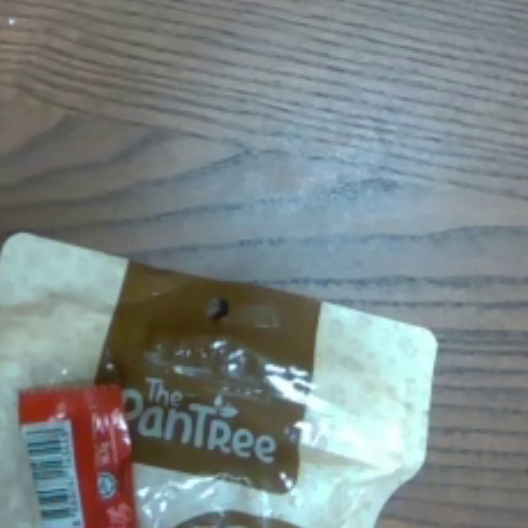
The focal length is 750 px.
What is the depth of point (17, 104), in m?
0.268
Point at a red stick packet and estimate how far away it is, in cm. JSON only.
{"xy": [74, 427], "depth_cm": 23.1}
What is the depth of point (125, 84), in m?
0.269
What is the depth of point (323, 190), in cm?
26.9
